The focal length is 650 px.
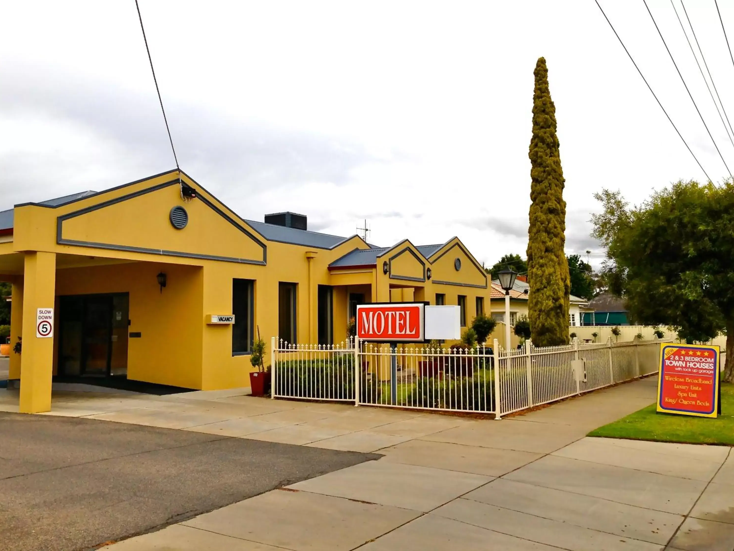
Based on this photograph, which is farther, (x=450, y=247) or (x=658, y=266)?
(x=450, y=247)

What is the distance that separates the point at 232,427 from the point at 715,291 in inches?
458

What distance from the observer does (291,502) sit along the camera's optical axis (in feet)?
20.8

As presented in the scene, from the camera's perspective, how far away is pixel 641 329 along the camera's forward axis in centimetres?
3351

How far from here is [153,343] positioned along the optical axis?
1661 cm

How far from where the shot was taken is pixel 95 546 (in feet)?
16.6

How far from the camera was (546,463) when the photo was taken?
810 cm

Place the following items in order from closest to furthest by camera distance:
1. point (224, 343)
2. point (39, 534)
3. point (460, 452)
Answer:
1. point (39, 534)
2. point (460, 452)
3. point (224, 343)

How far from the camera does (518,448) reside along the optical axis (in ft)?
29.7

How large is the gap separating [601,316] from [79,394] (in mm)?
45468

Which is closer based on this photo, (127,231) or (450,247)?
(127,231)

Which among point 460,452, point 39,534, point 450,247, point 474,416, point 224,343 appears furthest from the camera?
point 450,247

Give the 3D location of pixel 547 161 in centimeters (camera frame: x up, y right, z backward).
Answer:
(312, 495, -1789)

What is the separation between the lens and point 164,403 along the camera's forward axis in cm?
1371

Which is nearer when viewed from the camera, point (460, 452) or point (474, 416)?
point (460, 452)

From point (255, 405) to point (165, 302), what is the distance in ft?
15.2

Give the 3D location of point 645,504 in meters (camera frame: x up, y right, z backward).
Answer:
(-2.27, 2.76, -6.48)

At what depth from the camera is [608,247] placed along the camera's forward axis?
1979 centimetres

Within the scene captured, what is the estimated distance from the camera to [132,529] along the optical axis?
215 inches

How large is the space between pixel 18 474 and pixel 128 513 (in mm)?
2290

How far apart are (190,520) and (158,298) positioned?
11.5 metres

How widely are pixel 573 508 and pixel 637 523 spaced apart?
59cm

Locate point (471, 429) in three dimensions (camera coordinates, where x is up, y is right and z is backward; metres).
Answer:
(-2.49, 1.70, -10.59)
